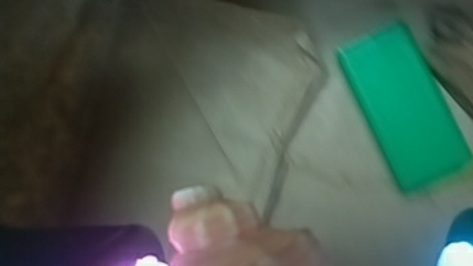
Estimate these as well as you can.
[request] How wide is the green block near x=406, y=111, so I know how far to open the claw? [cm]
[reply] 3.0cm
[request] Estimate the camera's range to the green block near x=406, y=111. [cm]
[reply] 16.9cm
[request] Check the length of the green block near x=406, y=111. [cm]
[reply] 6.1cm
